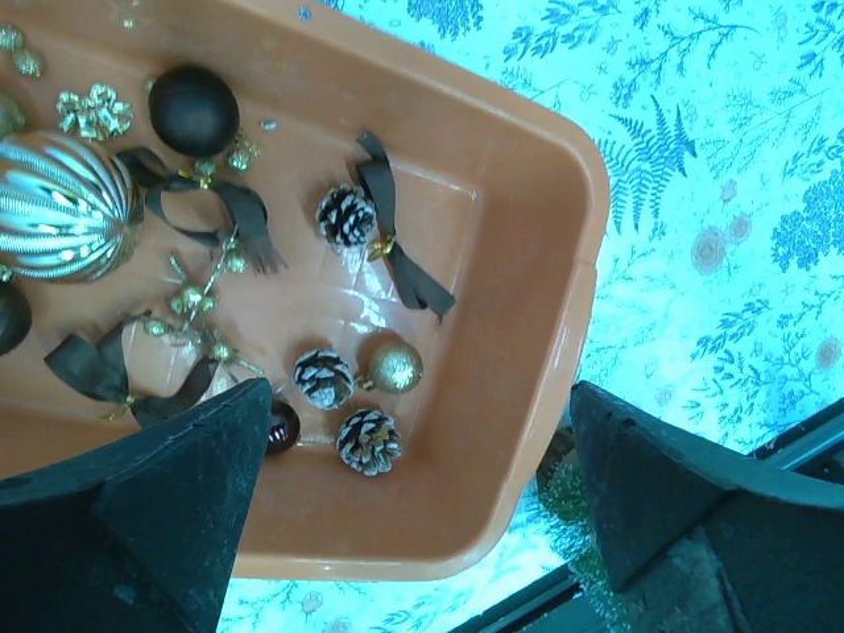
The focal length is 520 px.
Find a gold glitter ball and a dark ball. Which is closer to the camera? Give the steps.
Gold glitter ball: pixel (397, 361), depth ~ 36.9 cm
Dark ball: pixel (194, 112), depth ~ 27.1 cm
Depths: 27.1 < 36.9
Closer to the camera: dark ball
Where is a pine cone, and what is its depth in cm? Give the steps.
Location: (367, 438)
Endpoints: (353, 467), (388, 415)
Size in the image = sqrt((388 - 353)**2 + (467 - 415)**2) = 63 px
Actual size ~ 4.4 cm
Depth = focal length * actual size / size in the image = 520 * 4.4 / 63 = 36.3 cm
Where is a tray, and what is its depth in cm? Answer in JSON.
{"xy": [503, 185], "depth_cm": 34.3}
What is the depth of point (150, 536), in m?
0.083
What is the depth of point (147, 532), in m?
0.082
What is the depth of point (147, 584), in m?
0.083
